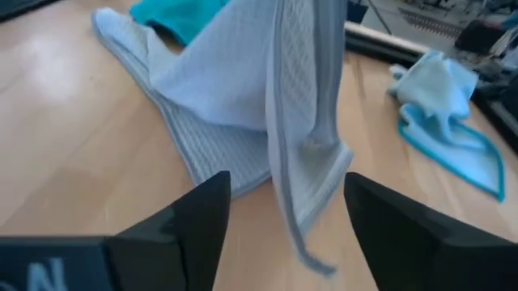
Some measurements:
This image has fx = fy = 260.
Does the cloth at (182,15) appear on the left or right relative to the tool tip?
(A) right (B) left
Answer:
B
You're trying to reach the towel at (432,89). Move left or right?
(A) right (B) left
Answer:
A
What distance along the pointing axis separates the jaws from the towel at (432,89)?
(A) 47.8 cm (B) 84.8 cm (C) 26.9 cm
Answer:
C
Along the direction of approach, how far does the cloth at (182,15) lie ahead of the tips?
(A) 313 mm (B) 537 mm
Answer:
A
